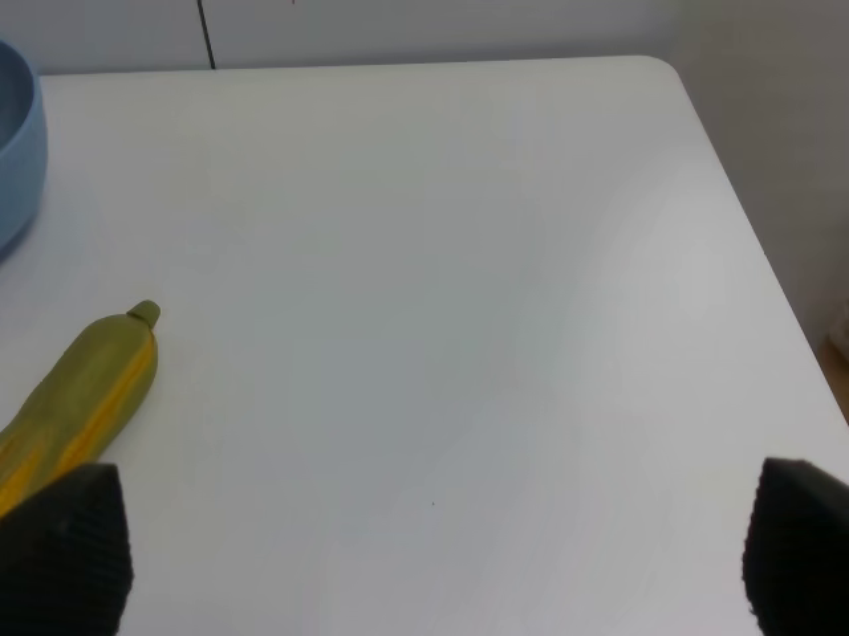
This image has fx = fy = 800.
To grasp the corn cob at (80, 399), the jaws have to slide left.
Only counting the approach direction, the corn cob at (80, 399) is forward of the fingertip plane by 26.3 cm.
